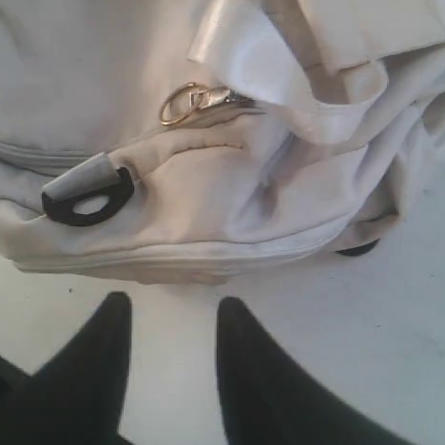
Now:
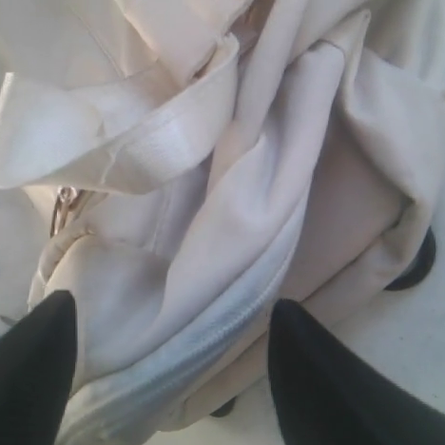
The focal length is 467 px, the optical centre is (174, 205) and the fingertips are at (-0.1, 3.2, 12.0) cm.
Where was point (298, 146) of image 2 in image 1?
[380, 161]
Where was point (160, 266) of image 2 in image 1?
[265, 188]
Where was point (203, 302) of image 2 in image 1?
[308, 226]
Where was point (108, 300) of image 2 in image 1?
[241, 199]
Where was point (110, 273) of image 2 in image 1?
[245, 181]
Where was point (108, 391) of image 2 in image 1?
[234, 252]
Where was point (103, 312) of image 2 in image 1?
[236, 204]
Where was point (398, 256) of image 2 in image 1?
[363, 238]
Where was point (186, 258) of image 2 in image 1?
[298, 194]
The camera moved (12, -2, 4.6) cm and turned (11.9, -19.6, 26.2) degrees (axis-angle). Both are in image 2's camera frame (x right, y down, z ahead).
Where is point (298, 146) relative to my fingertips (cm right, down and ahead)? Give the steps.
Same point in image 1: (380, 161)
Lens distortion: small
Without the rotation = (380, 161) rotated by (-11.9, 19.6, -26.2) degrees = (570, 110)
Disparity in x = 570 - 298 = 272 px
Pixels from centre = 570 - 174 = 396 px
Depth = (focal length * move right - pixels from centre * move ahead) / disparity = (467 * 12 - 396 * 4.6) / 272 = (5604 - 1821.6) / 272 = 3782.4 / 272 = 13.9 cm
Right of the camera = (x - centre x) * depth / focal length = (298 - 174) * 13.9 / 467 = 3.7 cm
Down from the camera = (y - centre y) * depth / focal length = (146 - 205) * 13.9 / 467 = -1.8 cm
From the fingertips = (right, down, depth) - fingertips = (3.7, -1.8, 13.9) - (-0.1, 3.2, 12.0) = (3.8, -5.0, 1.9) cm
Between the fingers? no
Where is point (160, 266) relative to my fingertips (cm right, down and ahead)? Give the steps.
Same point in image 1: (265, 188)
Lens distortion: small
Without the rotation = (265, 188) rotated by (-11.9, 19.6, -26.2) degrees = (449, 203)
Disparity in x = 449 - 160 = 289 px
Pixels from centre = 449 - 174 = 275 px
Depth = (focal length * move right - pixels from centre * move ahead) / disparity = (467 * 12 - 275 * 4.6) / 289 = (5604 - 1265) / 289 = 4339 / 289 = 15.0 cm
Right of the camera = (x - centre x) * depth / focal length = (160 - 174) * 15.0 / 467 = -0.4 cm
Down from the camera = (y - centre y) * depth / focal length = (266 - 205) * 15.0 / 467 = 2.0 cm
From the fingertips = (right, down, depth) - fingertips = (-0.4, 2.0, 15.0) - (-0.1, 3.2, 12.0) = (-0.3, -1.2, 3.0) cm
Between the fingers? no
